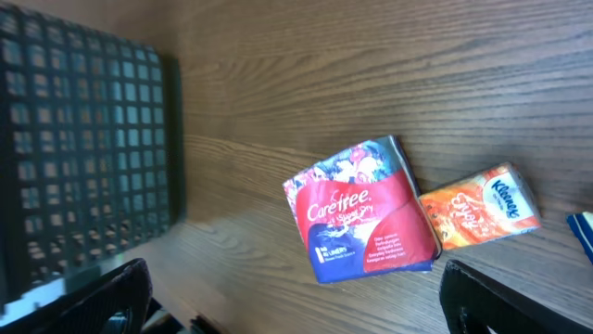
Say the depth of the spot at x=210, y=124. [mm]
514
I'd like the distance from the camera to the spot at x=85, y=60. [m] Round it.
0.42
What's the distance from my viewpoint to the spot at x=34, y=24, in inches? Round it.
15
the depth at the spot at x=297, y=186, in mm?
325
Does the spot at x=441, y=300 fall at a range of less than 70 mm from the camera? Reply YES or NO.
NO
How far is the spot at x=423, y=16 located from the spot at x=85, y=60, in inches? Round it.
17
